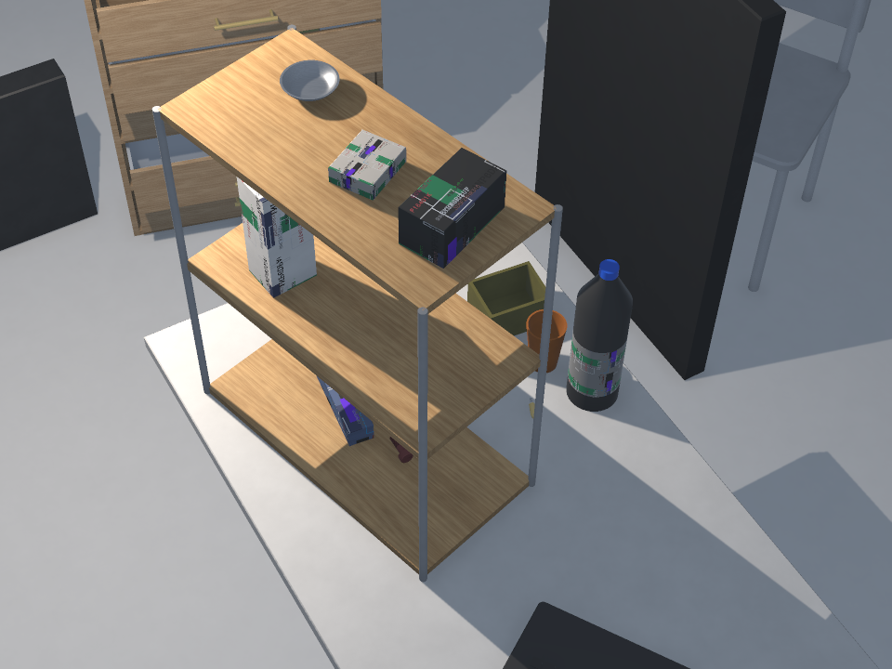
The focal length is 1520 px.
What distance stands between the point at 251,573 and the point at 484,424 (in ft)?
3.545

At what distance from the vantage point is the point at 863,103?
4.411m

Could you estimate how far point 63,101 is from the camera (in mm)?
3767

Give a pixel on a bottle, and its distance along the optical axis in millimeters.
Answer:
(599, 340), 2384 millimeters

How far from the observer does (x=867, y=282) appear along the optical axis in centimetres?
396.5

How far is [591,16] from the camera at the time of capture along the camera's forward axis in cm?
345.0

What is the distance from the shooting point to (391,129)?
2.040 meters

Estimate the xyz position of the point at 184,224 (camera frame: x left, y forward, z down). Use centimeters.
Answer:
(69.7, 404.1, -29.4)

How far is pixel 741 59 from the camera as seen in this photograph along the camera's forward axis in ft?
9.829

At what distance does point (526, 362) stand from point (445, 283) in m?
0.352

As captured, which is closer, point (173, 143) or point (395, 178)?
point (395, 178)

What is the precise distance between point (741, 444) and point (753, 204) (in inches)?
32.08

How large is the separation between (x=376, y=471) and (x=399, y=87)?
2215 mm

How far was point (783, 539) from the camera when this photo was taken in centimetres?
345.8

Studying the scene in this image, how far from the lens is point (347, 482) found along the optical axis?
241.3 centimetres

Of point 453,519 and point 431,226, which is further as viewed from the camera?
point 453,519

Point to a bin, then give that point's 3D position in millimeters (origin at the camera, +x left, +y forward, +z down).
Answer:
(508, 295), at (-111, 2684, -68)

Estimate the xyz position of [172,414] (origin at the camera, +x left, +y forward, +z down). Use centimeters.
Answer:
(66.2, 366.4, 19.4)

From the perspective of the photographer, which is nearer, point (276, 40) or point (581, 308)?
point (276, 40)
